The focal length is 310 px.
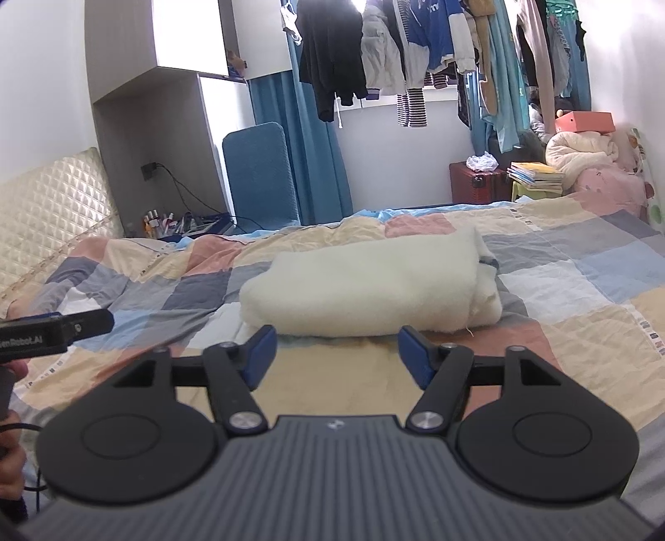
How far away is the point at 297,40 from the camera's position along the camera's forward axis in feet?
5.730

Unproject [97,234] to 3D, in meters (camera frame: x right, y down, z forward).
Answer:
(-1.105, -0.114, 1.099)

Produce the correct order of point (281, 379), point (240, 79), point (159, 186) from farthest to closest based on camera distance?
point (240, 79)
point (159, 186)
point (281, 379)

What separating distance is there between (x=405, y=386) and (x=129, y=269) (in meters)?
0.956

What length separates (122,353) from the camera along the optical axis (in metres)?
0.518

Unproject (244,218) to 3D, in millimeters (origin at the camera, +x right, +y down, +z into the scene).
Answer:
(-531, -233, 1679)

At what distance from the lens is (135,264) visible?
0.899 metres

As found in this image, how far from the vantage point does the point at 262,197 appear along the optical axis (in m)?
1.623

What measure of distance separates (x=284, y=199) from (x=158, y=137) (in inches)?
33.95

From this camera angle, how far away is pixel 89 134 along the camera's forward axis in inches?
42.99

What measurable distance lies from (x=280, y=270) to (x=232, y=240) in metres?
0.471

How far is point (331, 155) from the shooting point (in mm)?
2277

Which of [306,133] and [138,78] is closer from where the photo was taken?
[138,78]

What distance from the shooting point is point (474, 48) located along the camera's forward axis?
100.6 centimetres

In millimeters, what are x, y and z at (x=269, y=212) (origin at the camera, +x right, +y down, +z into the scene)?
(-375, -257, 1648)

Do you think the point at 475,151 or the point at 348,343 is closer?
the point at 348,343

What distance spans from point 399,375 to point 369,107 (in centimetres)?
223.8

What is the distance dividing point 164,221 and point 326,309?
1.522 m

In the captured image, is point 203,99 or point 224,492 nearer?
point 224,492

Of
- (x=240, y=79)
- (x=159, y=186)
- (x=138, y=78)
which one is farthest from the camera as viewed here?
(x=240, y=79)

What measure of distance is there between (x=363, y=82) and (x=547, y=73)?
961mm

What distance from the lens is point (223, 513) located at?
3.2 centimetres

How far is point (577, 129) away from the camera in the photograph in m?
1.309
